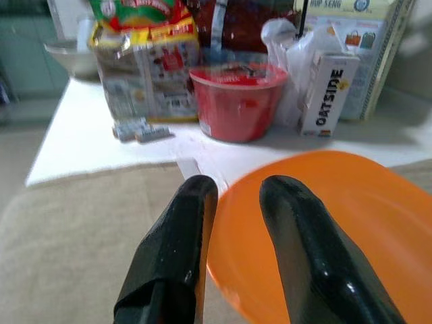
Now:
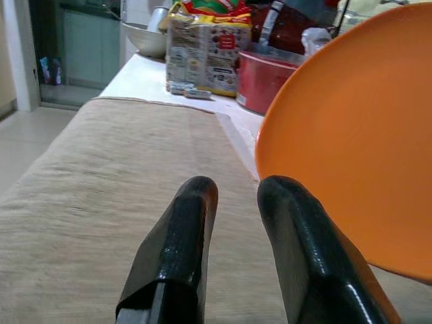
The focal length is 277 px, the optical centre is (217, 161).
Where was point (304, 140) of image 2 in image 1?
hidden
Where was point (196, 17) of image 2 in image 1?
[127, 37]
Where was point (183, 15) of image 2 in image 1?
[111, 39]
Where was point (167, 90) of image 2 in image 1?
[115, 135]
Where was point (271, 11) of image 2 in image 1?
[216, 7]
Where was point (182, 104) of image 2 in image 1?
[136, 163]
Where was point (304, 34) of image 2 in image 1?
[263, 33]
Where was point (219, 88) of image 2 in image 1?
[177, 114]
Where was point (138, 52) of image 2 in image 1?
[73, 75]
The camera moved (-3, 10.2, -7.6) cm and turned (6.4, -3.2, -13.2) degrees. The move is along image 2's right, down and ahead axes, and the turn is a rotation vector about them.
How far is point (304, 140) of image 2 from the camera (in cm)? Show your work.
Same point in image 1: hidden, so can't triangulate
Estimated depth ≈ 24.6 cm
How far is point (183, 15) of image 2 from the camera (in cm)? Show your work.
Same point in image 1: (111, 39)
Lens distortion: small
Without the rotation = (111, 39) rotated by (-6.4, 3.2, 13.2) degrees = (158, 58)
Shift in y = 58 - 15 = 43 px
Pixels from centre = 58 - 161 = -103 px
Depth = (focal length * move down - pixels from centre * move ahead) / shift = (277 * 10.2 - (-103) * (-7.6)) / 43 = (2825.4 - 782.8) / 43 = 2042.6 / 43 = 47.5 cm
